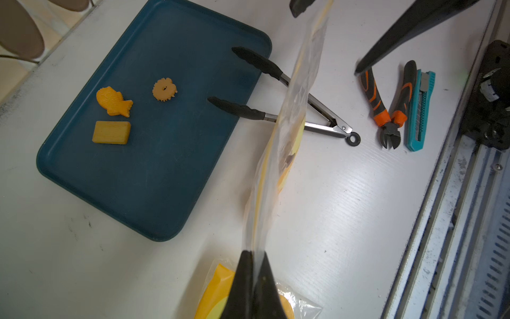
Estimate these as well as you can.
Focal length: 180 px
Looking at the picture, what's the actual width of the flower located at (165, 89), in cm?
3.9 cm
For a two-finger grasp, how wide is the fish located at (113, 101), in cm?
3.8 cm
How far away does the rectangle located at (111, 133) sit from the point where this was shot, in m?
0.291 m
